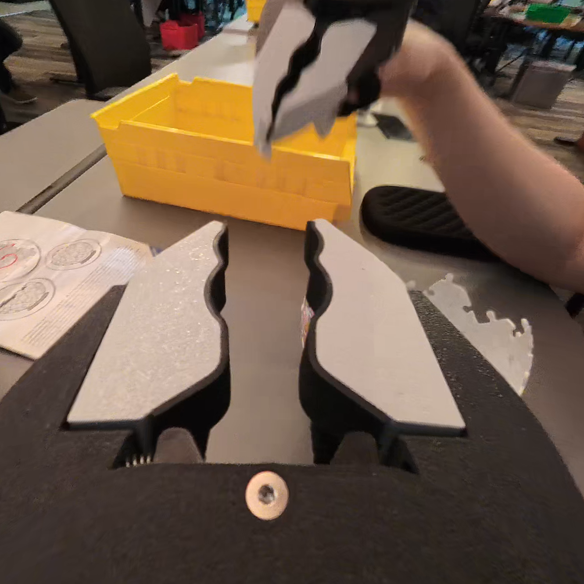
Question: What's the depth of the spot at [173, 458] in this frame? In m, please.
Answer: Approximately 0.06 m

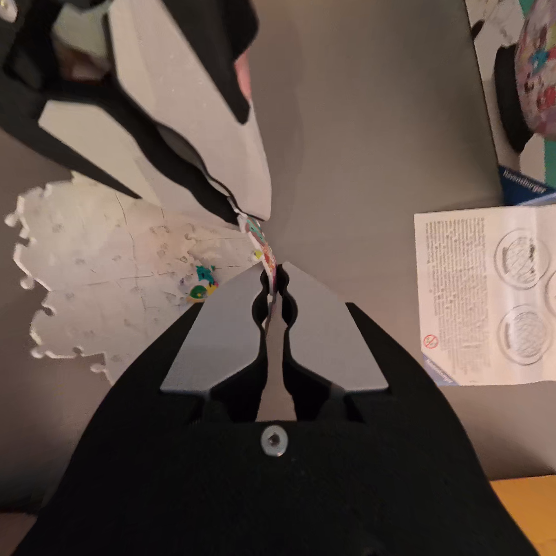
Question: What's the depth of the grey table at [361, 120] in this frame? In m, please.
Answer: Approximately 0.20 m

